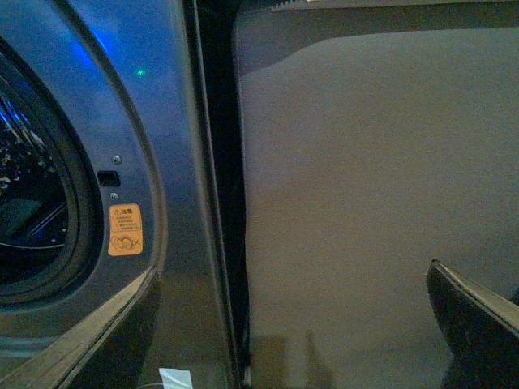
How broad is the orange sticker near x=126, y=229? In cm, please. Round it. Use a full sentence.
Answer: To fit around the orange sticker near x=126, y=229, the fingers should spread 3 centimetres.
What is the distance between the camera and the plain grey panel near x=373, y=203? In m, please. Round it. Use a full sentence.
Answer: The distance between the lens and the plain grey panel near x=373, y=203 is 0.30 metres.
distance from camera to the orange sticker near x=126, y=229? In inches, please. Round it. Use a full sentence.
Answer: The z-distance from the camera to the orange sticker near x=126, y=229 is 12 inches.
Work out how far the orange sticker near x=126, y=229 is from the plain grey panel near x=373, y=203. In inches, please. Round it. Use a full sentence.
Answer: Between the orange sticker near x=126, y=229 and the plain grey panel near x=373, y=203, the distance is 9 inches.
